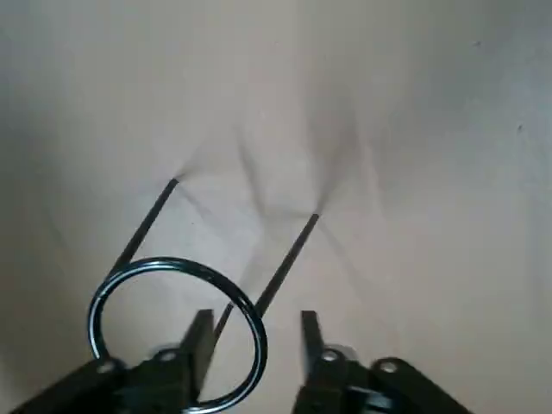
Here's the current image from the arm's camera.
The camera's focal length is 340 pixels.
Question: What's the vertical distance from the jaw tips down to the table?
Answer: 114 millimetres.

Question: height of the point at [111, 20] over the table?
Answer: 0 millimetres.

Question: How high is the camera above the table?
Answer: 244 millimetres.

